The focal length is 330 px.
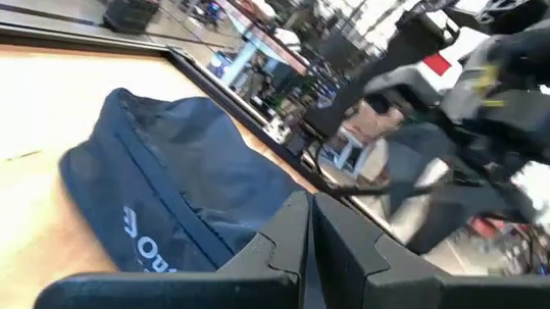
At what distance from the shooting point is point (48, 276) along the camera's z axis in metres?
0.23

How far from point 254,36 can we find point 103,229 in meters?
2.27

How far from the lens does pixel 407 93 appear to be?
260 mm

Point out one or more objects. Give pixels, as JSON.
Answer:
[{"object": "backpack", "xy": [167, 192]}]

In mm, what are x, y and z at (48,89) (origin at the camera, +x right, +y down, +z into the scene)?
(-274, -79, 396)

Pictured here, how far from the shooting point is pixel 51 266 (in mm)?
237

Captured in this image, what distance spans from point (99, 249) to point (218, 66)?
288.2cm

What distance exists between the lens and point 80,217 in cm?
28.5

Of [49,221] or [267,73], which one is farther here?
[267,73]

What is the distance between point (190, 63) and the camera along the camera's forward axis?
0.83 meters

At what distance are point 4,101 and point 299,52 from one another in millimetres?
2189

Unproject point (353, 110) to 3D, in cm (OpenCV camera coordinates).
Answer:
(16.1, -9.0, 67.7)

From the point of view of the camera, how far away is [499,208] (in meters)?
0.28

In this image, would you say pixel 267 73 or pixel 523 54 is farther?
pixel 267 73

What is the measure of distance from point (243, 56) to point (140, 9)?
1.49 m

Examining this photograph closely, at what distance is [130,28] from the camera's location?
3.37 m

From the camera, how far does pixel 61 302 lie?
1.36 inches

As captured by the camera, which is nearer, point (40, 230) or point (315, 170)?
point (40, 230)
